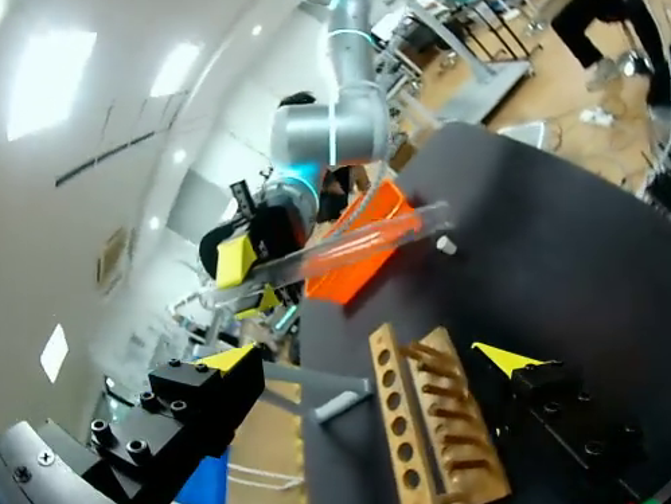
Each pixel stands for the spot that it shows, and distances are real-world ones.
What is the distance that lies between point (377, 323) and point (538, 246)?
30.9 centimetres

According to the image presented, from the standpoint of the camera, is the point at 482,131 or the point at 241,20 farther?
the point at 241,20

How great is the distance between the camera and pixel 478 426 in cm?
23.3

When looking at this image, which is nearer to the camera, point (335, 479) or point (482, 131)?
point (335, 479)

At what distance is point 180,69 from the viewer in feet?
7.531

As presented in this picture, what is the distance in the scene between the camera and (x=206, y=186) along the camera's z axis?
5.378 m

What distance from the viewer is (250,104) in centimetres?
459.9

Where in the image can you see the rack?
[437,433]

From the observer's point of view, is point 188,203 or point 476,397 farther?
point 188,203

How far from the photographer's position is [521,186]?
35.4 cm

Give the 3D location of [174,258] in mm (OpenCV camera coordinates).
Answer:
(-3525, 167, 5521)

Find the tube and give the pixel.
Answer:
(350, 250)

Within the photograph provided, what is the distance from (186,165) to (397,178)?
5.314 meters

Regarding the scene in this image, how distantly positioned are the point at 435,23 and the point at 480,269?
2.300m

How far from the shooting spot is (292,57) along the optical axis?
13.863 feet

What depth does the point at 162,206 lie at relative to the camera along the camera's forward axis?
4.660 m

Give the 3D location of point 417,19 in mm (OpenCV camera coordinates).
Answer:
(1000, -3095, 2741)

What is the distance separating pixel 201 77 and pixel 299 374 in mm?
3864

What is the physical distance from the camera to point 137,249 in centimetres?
422.8
